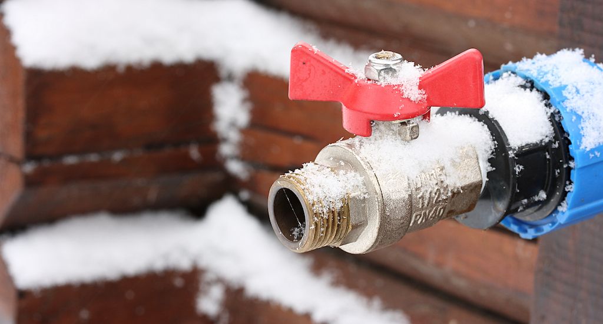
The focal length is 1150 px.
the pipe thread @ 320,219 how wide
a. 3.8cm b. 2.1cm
b
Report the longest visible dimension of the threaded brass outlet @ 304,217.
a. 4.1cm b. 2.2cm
b
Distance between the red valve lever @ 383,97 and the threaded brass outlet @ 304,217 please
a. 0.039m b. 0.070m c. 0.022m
a
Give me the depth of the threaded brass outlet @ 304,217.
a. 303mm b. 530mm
a
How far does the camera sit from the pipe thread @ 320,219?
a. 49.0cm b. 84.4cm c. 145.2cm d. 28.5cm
d
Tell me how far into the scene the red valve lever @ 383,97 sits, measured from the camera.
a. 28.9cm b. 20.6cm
a
